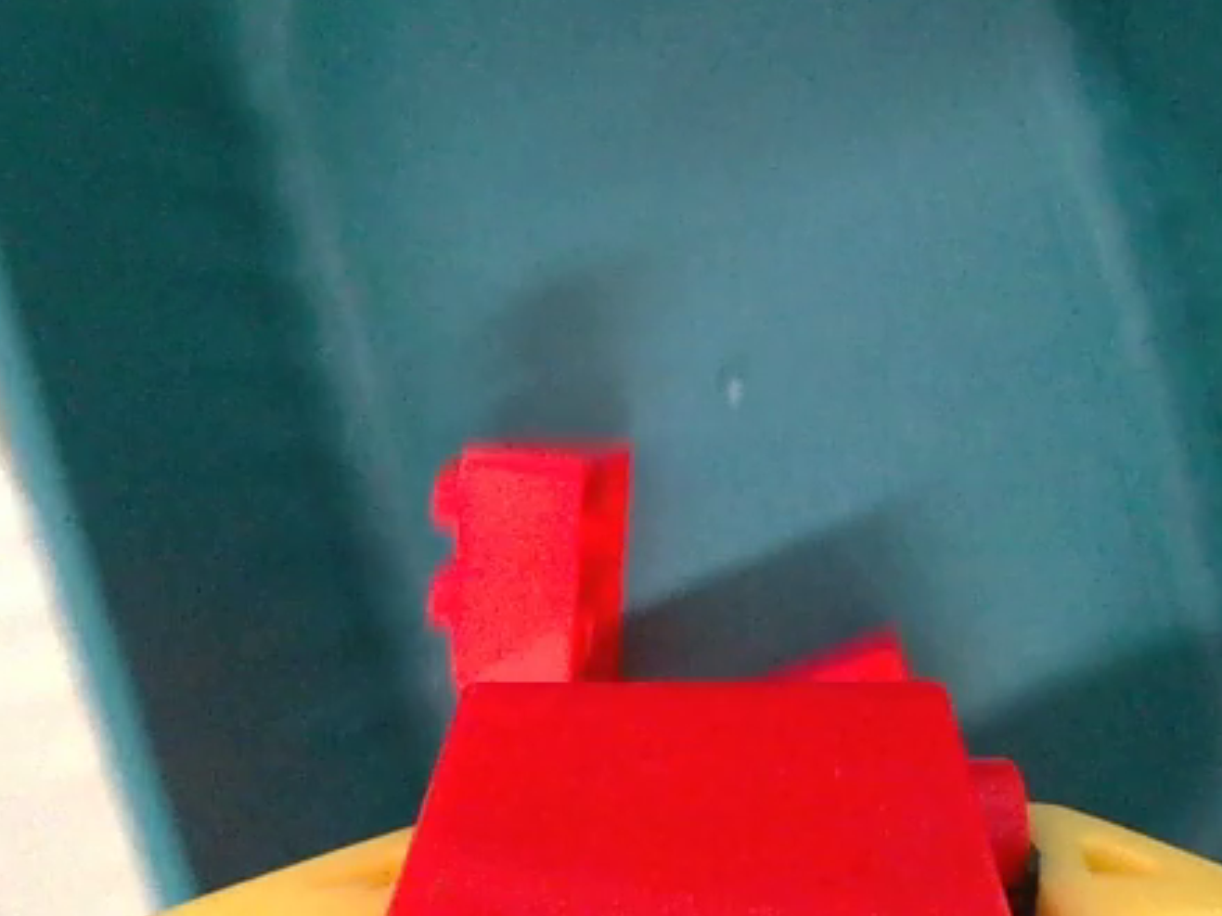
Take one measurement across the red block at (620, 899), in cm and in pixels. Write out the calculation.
Physical size ≈ 3.5 cm
Edges: (393, 899), (1003, 899)
Size in pixels = 1003 - 393 = 610 px
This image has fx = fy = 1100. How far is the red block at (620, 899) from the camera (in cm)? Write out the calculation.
Distance from the camera = focal length · physical size / size in pixels = 1100 · 3.5 / 610 = 6.3 cm
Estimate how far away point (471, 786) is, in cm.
7.2
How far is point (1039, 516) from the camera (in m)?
0.182
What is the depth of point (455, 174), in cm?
19.1
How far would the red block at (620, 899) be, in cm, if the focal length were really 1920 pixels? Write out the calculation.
Distance from the camera = focal length · physical size / size in pixels = 1920 · 3.5 / 610 = 11.0 cm
